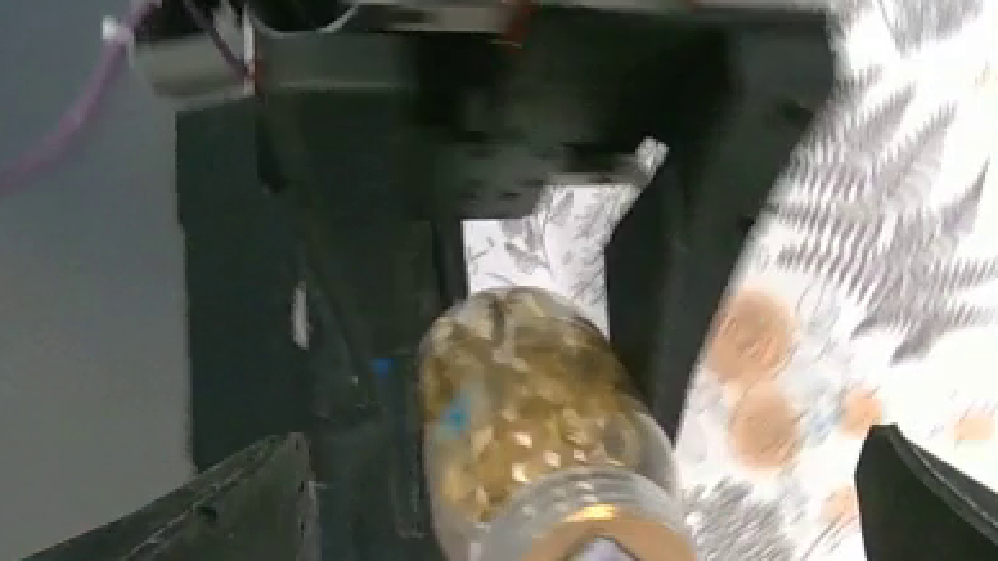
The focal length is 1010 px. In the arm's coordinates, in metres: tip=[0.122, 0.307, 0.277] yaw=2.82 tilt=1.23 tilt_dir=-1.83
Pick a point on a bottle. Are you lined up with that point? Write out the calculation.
Bottle: pixel (556, 515)
Going straight down, the gripper lands at: (614, 493)
Error right in the image: about -0.009 m
Error up in the image: about -0.004 m
Image right, in the arm's axes = (cos(yaw), sin(yaw)) = (cos(2.82), sin(2.82)) = (-0.949, 0.316)
Image up, in the arm's axes = (-sin(yaw), cos(yaw)) = (-0.316, -0.949)
Move = error right * image right + error up * image up = -0.009 * (-0.949, 0.316) + (-0.004) * (-0.316, -0.949) = (0.010, 0.001) m
New position = tip + move = (0.122, 0.307) + (0.010, 0.001) = (0.132, 0.308) m
Distance to move = sqrt(0.010^2 + 0.001^2) = 0.010 m
Lined up (within 0.02 m)? 0.010 < 0.02, so yes
